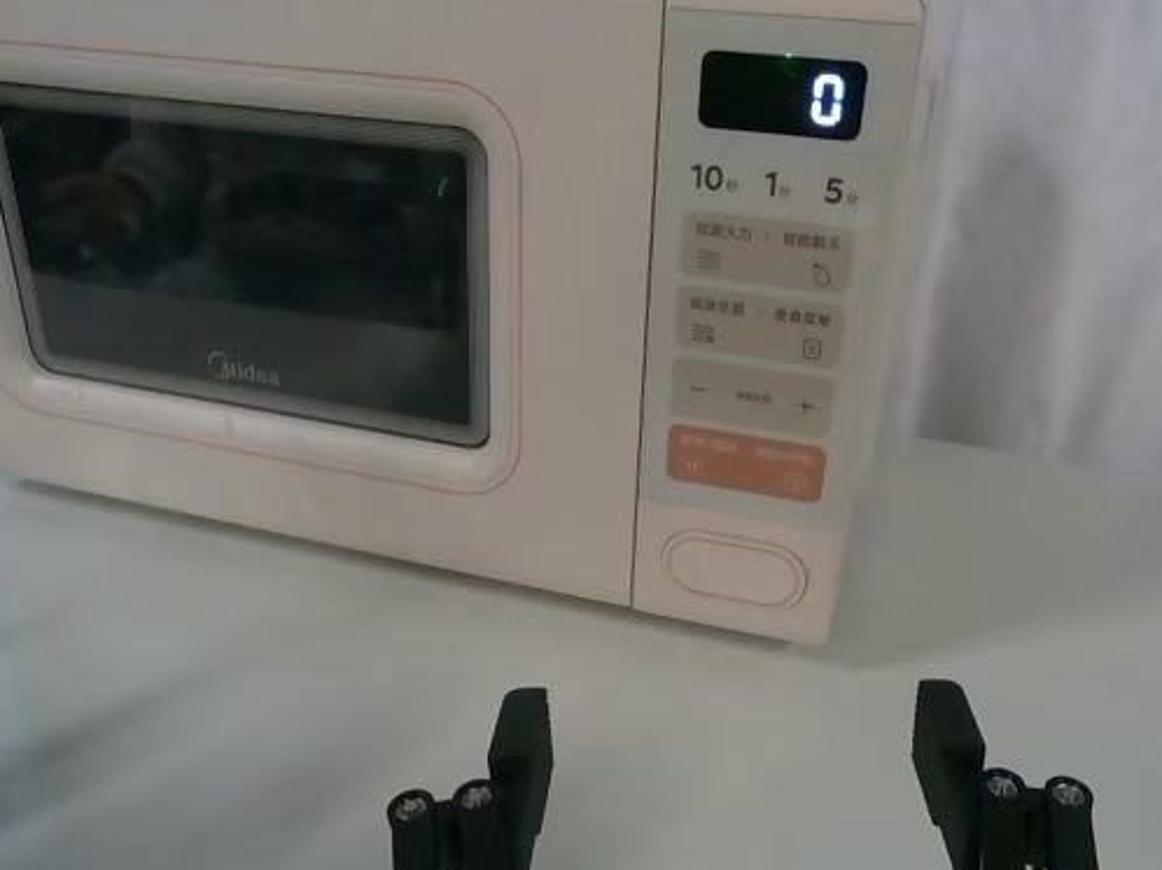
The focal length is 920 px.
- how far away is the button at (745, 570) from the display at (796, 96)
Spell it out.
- eighteen centimetres
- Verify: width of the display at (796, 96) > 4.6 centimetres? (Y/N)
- N
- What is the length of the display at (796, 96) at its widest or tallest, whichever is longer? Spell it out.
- five centimetres
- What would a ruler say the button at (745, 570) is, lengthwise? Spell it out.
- six centimetres
